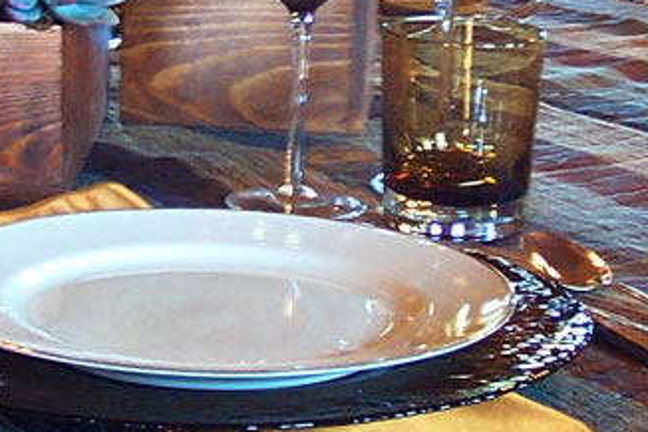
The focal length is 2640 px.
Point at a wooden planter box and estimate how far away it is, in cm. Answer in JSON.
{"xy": [235, 42], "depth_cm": 158.2}
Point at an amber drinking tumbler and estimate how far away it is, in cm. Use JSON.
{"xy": [458, 124], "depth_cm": 138.1}
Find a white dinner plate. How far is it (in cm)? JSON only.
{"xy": [213, 293], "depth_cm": 120.2}
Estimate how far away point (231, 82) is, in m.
1.58
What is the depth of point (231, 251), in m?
1.24
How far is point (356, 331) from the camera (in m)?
1.16
